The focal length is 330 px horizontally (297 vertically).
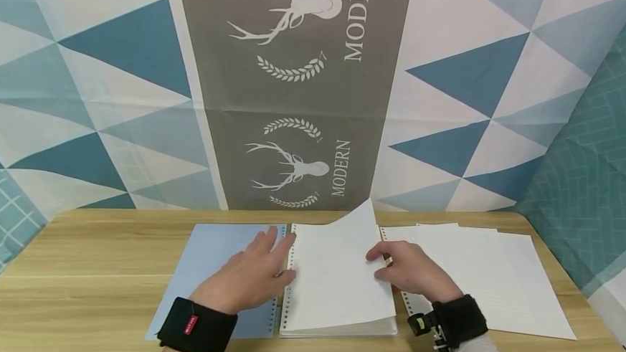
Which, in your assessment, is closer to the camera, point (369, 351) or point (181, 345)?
point (181, 345)

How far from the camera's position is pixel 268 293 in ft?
1.334

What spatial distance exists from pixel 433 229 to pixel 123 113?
2.016 feet

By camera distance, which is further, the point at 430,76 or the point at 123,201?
the point at 123,201

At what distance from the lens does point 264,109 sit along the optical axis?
0.574m

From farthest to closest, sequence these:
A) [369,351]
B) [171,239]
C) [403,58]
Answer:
1. [171,239]
2. [403,58]
3. [369,351]

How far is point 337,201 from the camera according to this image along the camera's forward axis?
0.715 meters

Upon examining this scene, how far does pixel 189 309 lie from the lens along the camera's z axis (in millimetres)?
359

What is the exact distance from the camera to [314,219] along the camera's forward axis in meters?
0.702

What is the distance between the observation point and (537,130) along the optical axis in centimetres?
58.7

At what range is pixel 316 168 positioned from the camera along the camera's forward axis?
653 mm

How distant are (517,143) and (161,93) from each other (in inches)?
24.62

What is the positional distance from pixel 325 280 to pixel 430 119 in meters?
0.353

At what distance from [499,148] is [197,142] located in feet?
1.830

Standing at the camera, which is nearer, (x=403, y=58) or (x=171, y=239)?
(x=403, y=58)

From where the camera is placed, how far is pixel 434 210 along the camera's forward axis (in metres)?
0.726

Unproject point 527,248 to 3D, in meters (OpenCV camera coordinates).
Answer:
(0.438, 0.165, 0.631)

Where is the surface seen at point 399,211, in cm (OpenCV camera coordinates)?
(19.1, 8.7, 71.8)

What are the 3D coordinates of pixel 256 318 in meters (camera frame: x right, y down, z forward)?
(-0.088, 0.245, 0.506)

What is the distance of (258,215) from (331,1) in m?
0.456

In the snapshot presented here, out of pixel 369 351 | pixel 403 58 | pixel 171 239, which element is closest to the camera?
pixel 369 351

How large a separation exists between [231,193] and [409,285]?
42.8cm

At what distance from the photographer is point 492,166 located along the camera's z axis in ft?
2.095
